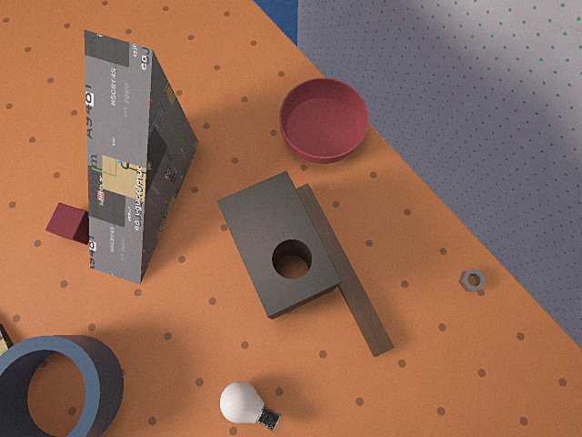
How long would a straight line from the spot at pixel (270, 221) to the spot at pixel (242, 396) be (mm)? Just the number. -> 148
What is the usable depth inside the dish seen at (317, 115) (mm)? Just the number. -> 26
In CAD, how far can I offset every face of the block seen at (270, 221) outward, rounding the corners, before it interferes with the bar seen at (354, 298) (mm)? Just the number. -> 4
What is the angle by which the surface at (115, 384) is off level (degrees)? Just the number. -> 90
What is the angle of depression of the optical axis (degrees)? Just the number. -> 75
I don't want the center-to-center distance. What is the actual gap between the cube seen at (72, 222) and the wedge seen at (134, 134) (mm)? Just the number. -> 12
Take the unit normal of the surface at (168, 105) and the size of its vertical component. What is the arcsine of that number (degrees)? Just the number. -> 0
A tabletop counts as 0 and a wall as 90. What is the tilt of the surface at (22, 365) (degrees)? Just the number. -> 90
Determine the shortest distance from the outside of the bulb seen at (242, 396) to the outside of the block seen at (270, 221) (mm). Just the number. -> 58
